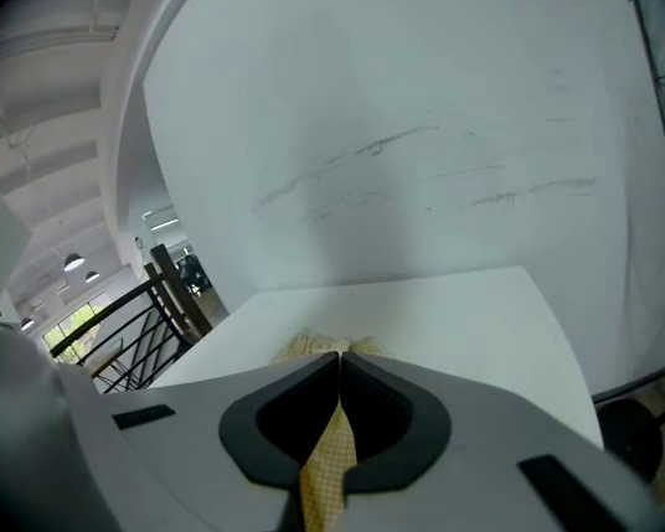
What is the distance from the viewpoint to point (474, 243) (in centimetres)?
30.6

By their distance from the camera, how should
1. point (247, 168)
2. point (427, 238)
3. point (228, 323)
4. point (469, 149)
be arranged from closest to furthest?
point (469, 149), point (427, 238), point (247, 168), point (228, 323)

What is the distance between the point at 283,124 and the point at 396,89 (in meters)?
0.26

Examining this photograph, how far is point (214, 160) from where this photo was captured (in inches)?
20.64

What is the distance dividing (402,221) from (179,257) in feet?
17.30

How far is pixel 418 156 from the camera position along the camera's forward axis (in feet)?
0.95

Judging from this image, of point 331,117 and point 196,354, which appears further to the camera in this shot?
point 196,354

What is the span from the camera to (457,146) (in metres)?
0.25

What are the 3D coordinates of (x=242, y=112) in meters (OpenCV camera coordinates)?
(-0.252, -0.416, 0.395)

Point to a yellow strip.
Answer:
[326,465]

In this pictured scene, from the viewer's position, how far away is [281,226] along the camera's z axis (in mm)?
517

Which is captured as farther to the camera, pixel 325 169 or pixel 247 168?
pixel 247 168

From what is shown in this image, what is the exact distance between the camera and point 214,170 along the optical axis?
1.788ft

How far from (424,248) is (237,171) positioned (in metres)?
0.56

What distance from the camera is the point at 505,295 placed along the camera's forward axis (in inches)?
9.30

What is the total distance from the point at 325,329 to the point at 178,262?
5.22m

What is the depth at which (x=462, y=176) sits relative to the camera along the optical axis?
0.27 metres

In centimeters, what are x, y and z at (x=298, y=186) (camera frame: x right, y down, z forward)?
(-8.5, -19.4, 43.4)
